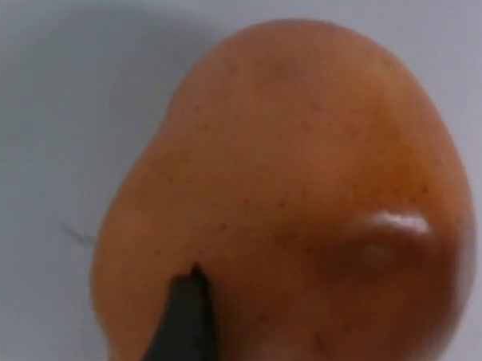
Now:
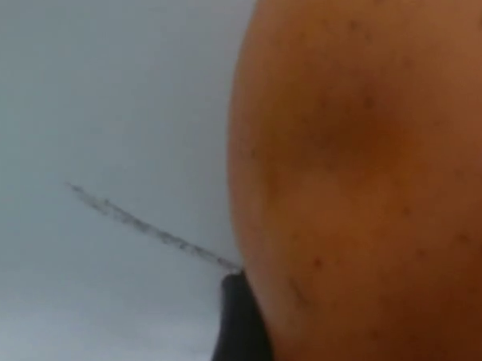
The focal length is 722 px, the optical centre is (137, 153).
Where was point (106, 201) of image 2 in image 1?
[75, 234]
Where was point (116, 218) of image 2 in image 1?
[83, 246]
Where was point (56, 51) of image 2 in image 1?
[33, 130]
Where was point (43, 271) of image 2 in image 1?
[33, 292]
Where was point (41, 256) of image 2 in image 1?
[30, 281]
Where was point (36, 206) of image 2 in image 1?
[25, 243]
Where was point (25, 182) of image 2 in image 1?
[17, 226]
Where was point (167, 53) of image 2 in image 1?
[109, 124]
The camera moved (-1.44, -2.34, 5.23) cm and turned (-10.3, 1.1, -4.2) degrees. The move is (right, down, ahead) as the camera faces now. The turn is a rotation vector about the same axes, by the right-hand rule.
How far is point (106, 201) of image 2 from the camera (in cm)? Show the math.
In image 1: (75, 234)
Lens distortion: small
Corrected for the turn = (75, 234) rotated by (10.3, -1.1, 4.2) degrees = (60, 99)
Shift in y = 99 - 201 = -102 px
Pixels from centre = 99 - 153 = -54 px
Depth = (focal length * move down - pixels from centre * move ahead) / shift = (722 * (-2.34) - (-54) * 5.23) / (-102) = (-1689.48 - (-282.42)) / (-102) = -1407.06 / (-102) = 13.8 cm
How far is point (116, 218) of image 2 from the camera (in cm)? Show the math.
In image 1: (83, 246)
Lens distortion: small
Corrected for the turn = (83, 246) rotated by (10.3, -1.1, 4.2) degrees = (68, 111)
Shift in y = 111 - 218 = -107 px
Pixels from centre = 111 - 153 = -42 px
Depth = (focal length * move down - pixels from centre * move ahead) / shift = (722 * (-2.34) - (-42) * 5.23) / (-107) = (-1689.48 - (-219.66)) / (-107) = -1469.82 / (-107) = 13.7 cm
